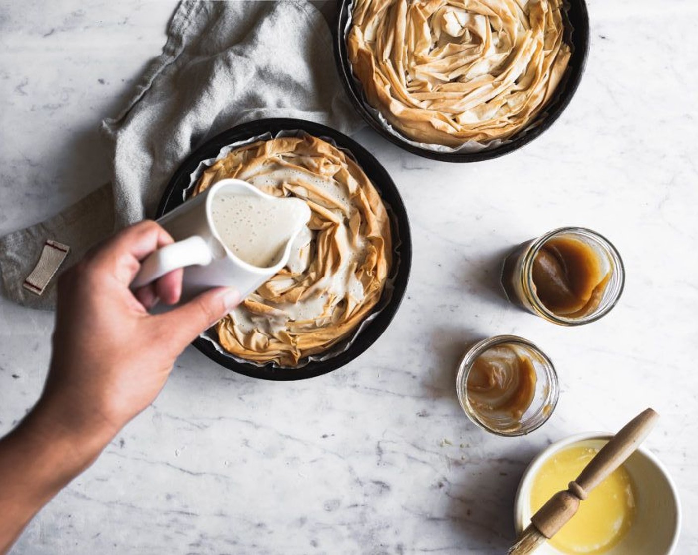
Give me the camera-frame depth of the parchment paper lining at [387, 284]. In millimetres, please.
The camera is 844 mm from the parchment paper lining at [387, 284].
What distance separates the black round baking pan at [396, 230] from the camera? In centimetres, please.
Roughly 84.6 cm.
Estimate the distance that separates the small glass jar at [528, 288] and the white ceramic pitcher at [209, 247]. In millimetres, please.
Approximately 284 mm.
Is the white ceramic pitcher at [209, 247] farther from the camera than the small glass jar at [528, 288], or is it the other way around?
The small glass jar sits farther back.
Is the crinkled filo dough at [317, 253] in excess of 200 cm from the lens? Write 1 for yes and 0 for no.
0
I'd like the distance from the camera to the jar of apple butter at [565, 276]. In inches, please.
I'd say 34.5 in.
